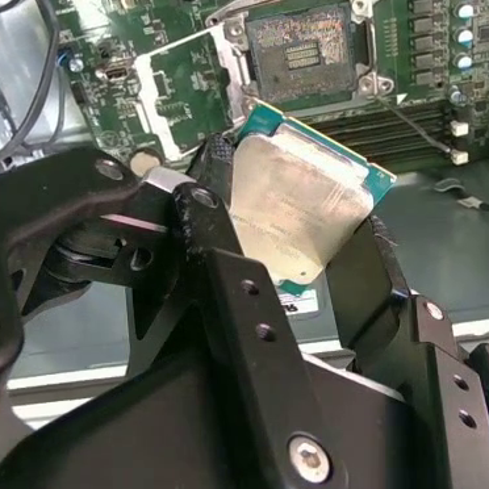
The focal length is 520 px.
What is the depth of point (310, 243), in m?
0.154
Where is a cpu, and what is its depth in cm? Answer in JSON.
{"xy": [297, 204], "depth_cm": 14.6}
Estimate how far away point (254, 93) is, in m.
0.317
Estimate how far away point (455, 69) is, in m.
0.309
